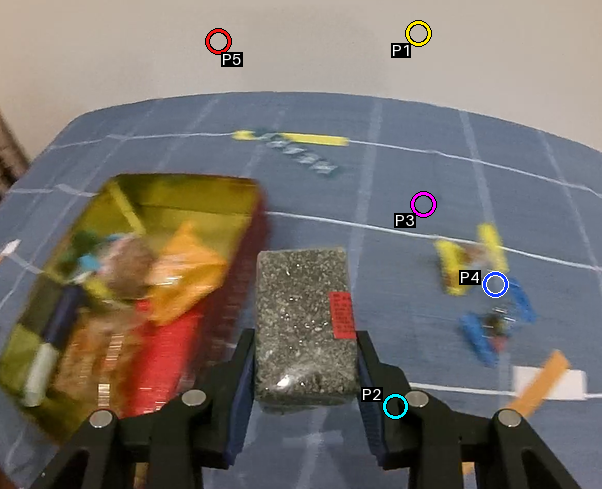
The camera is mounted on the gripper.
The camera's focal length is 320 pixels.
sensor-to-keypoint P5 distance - 39.6 cm.
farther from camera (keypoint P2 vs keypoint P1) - Keypoint P1.
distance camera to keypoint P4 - 21.6 cm.
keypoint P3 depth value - 27.5 cm.
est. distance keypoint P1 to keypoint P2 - 41.7 cm.
